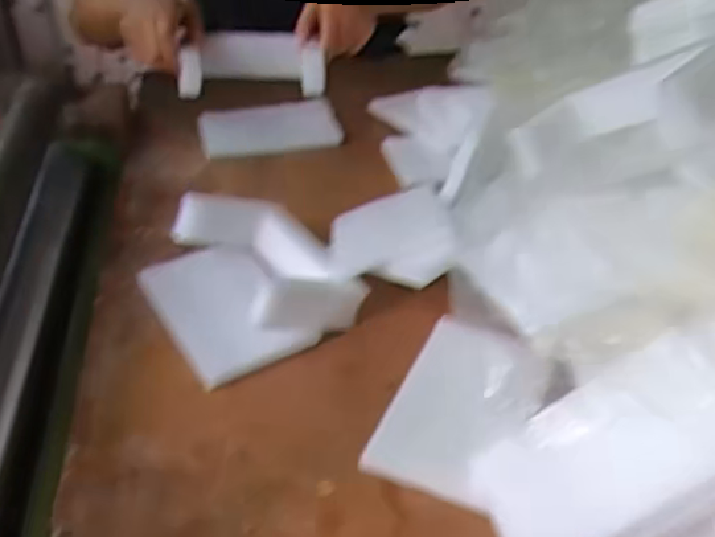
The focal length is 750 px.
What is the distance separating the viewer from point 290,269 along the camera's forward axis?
73.2 cm

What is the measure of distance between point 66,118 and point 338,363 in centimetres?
48.7

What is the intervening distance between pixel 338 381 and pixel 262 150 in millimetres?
413

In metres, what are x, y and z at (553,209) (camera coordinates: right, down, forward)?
(0.158, -0.048, 0.610)

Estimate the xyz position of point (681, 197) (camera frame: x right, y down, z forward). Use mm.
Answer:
(222, -48, 515)

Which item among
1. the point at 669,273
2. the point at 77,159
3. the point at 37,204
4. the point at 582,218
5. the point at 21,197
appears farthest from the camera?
the point at 77,159

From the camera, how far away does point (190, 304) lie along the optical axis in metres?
0.707

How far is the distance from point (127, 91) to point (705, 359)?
0.862 meters

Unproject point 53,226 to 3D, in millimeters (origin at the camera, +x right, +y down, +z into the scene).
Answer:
(-332, -45, 823)

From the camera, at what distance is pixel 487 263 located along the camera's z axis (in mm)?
617

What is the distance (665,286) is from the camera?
510 mm

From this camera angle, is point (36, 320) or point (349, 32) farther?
point (349, 32)

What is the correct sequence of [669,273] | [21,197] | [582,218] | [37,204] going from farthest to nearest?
1. [37,204]
2. [21,197]
3. [582,218]
4. [669,273]

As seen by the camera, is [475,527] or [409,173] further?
[409,173]

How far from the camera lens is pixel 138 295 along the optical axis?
743 mm

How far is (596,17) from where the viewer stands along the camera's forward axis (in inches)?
41.93

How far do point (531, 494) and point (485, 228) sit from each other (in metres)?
0.231

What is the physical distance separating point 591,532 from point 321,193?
0.544 metres

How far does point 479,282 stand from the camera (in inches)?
24.08

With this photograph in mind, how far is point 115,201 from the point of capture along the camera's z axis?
901 mm

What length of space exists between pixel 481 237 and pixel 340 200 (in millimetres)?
304

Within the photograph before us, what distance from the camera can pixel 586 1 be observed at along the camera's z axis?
1.081m

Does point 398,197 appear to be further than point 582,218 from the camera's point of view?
Yes
